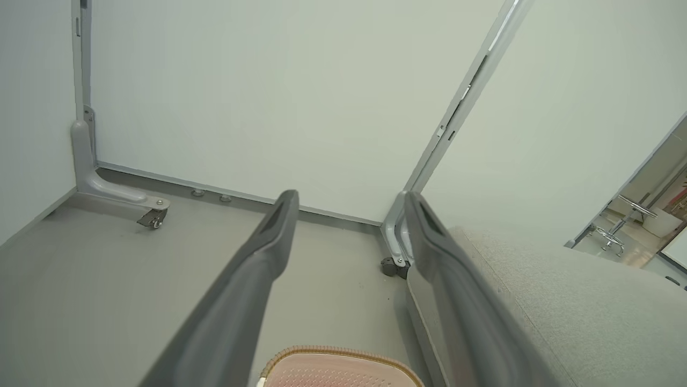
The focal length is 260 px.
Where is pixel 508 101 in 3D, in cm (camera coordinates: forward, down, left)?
(84.3, -27.2, -53.3)

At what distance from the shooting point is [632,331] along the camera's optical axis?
1.485ft

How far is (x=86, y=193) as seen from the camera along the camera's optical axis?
629 millimetres

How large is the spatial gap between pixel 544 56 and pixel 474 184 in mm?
463

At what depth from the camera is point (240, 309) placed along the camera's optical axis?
62mm

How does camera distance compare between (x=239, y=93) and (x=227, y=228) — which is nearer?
(x=239, y=93)

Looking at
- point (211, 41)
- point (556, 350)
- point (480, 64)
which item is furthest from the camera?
point (480, 64)

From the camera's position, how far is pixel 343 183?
0.906m

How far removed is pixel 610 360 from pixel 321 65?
828 mm

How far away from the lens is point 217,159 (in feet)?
2.588

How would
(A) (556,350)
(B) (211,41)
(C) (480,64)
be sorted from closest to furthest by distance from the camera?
1. (A) (556,350)
2. (B) (211,41)
3. (C) (480,64)

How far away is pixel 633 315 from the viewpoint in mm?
499

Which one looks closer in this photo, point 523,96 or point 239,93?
point 239,93

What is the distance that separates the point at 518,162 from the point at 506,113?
224mm

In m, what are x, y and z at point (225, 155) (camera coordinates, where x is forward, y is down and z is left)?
(0.788, -0.090, 0.353)

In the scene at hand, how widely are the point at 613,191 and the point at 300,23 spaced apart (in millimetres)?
1486

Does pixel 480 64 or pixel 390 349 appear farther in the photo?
pixel 480 64

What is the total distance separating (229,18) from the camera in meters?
0.611

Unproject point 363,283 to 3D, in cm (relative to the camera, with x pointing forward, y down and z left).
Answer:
(82.7, 30.6, -6.2)

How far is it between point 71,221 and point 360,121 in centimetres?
81.3

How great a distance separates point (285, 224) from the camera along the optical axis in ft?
0.284

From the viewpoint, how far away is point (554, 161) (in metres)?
1.000

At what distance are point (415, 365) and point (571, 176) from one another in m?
0.987
